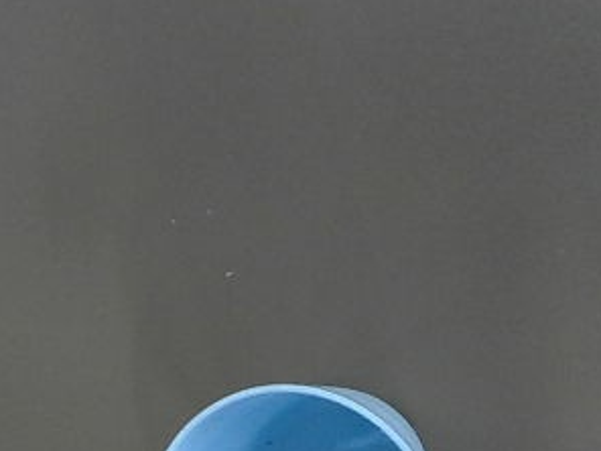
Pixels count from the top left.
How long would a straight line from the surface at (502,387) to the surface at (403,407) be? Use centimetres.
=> Approximately 3.2 centimetres.
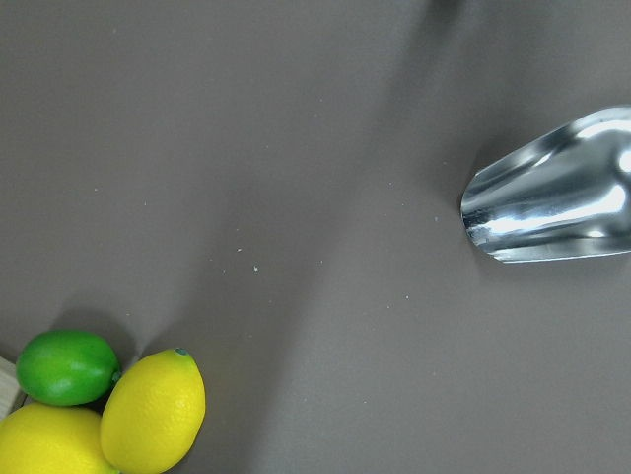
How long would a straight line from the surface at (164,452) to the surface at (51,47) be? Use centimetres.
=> Approximately 31.9 centimetres.
